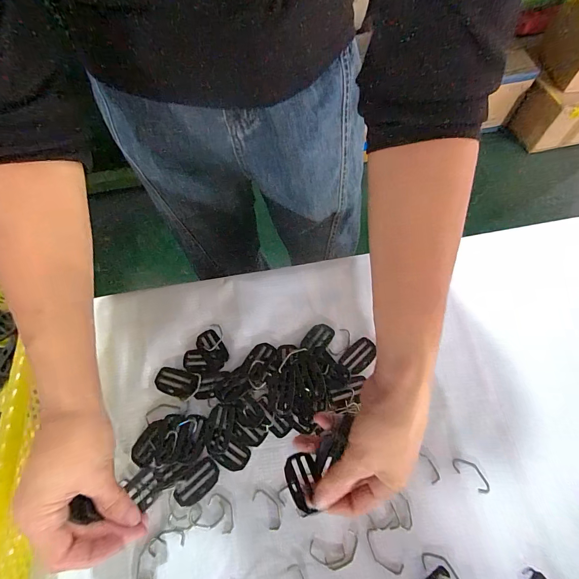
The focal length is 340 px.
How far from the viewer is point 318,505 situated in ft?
0.847

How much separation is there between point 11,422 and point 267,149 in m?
0.363

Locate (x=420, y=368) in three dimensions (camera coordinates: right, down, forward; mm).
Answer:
(88, 54, 228)

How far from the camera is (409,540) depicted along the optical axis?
307 mm

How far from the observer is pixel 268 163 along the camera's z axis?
42.2 cm

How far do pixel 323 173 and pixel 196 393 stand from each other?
1.010 ft

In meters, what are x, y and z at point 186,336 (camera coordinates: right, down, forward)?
(-0.121, 0.055, 0.397)

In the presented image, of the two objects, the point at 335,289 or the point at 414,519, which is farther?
the point at 335,289

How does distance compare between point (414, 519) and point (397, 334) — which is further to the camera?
point (414, 519)

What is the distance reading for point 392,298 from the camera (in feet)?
0.823

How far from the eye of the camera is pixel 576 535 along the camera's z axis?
30.8 centimetres

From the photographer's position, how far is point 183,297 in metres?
0.419

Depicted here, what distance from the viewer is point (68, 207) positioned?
258 mm

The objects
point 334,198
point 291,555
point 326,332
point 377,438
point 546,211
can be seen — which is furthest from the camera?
point 546,211

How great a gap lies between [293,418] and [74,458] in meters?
0.191

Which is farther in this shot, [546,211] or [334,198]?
[546,211]

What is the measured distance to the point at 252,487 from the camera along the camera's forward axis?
328 mm

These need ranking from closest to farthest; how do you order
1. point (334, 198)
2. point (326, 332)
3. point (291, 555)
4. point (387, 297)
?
point (387, 297), point (291, 555), point (326, 332), point (334, 198)

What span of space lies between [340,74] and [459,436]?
0.410 metres

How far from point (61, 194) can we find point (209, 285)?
0.648 ft

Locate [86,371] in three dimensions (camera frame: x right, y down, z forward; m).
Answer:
(-0.153, 0.062, 0.255)

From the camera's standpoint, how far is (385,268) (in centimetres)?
25.8

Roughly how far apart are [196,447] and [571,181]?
1.549 meters
